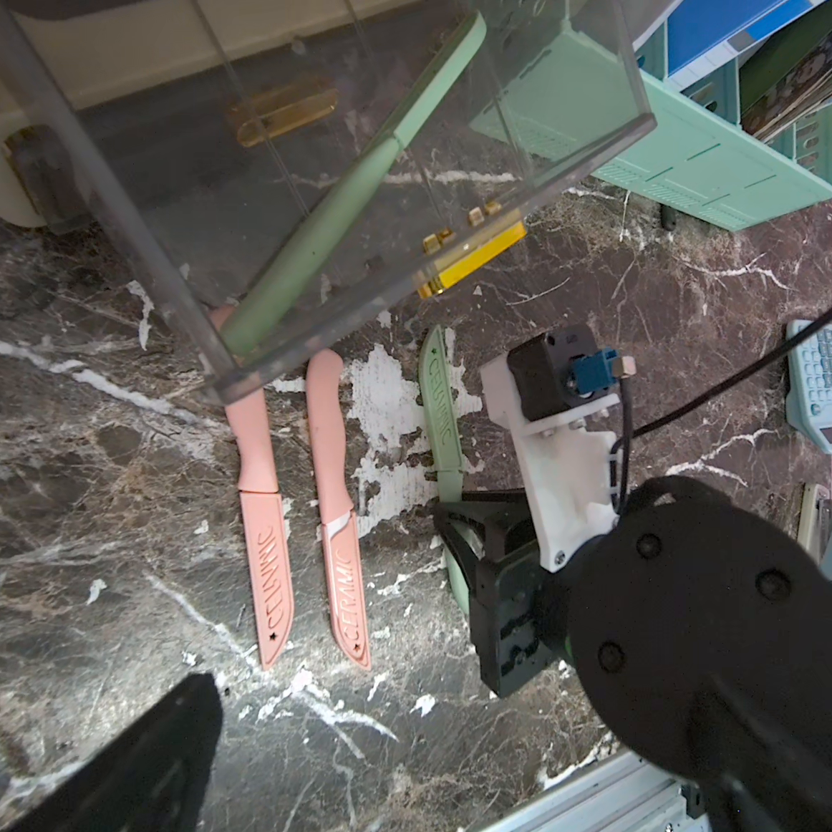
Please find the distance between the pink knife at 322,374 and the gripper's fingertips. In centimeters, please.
That's about 19.5 centimeters.
